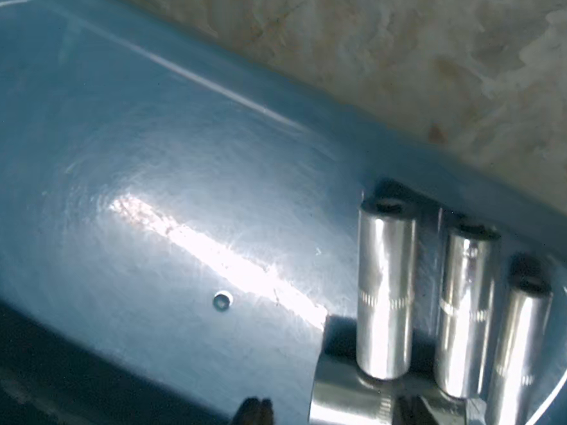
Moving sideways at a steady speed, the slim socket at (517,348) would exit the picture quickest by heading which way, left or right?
right

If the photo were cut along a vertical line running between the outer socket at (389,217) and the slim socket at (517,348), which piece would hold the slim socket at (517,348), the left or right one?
right

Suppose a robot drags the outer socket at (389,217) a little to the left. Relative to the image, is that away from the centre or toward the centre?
toward the centre

